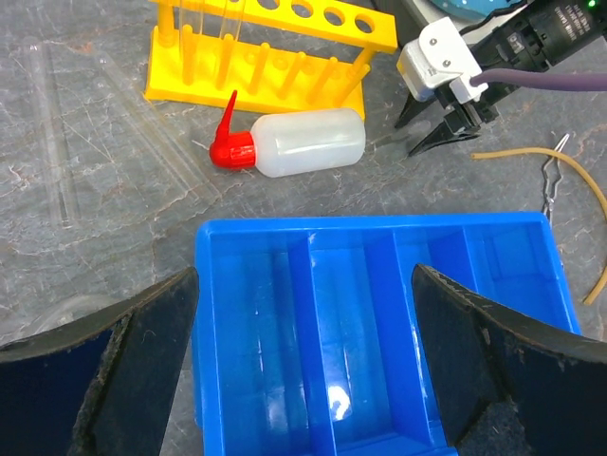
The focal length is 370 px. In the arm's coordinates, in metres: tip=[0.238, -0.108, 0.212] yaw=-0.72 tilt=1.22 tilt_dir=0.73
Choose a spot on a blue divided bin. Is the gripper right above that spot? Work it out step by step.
Blue divided bin: at (310, 368)
Spot straight below the gripper: (236, 318)
Offset right in the picture ≈ 0.060 m
Offset up in the picture ≈ -0.042 m
Picture right, in the arm's axes = (cos(yaw), sin(yaw)) = (cos(-0.72), sin(-0.72)) = (0.752, -0.659)
Picture up, in the arm's axes = (-sin(yaw), cos(yaw)) = (0.659, 0.752)
Move = offset right × picture right + offset up × picture up = 0.060 × (0.752, -0.659) + (-0.042) × (0.659, 0.752) = (0.017, -0.071) m
Target = tip + move = (0.238, -0.108) + (0.017, -0.071) = (0.255, -0.179) m
Distance to move = √(0.017² + (-0.071)²) = 0.073 m
Lined up (within 0.02 m)? 0.073 ≥ 0.02, so no
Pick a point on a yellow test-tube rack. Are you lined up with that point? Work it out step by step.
Yellow test-tube rack: at (239, 66)
Spot straight below the gripper: (236, 318)
Offset right in the picture ≈ -0.016 m
Offset up in the picture ≈ 0.258 m
Picture right, in the arm's axes = (cos(yaw), sin(yaw)) = (cos(-0.72), sin(-0.72)) = (0.752, -0.659)
Picture up, in the arm's axes = (-sin(yaw), cos(yaw)) = (0.659, 0.752)
Move = offset right × picture right + offset up × picture up = -0.016 × (0.752, -0.659) + 0.258 × (0.659, 0.752) = (0.158, 0.205) m
Target = tip + move = (0.238, -0.108) + (0.158, 0.205) = (0.396, 0.097) m
Distance to move = √(0.158² + 0.205²) = 0.259 m
Lined up (within 0.02 m)? 0.259 ≥ 0.02, so no
